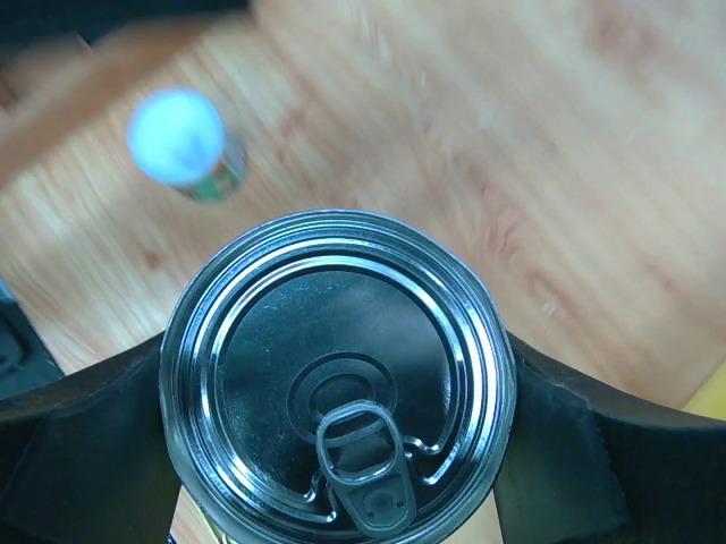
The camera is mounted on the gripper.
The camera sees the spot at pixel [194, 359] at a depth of 10 centimeters.
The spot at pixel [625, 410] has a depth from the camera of 7 centimeters.
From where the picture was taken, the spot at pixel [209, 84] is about 39 centimeters away.
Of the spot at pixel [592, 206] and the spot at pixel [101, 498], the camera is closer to the spot at pixel [101, 498].
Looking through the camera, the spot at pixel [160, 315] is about 37 centimeters away.
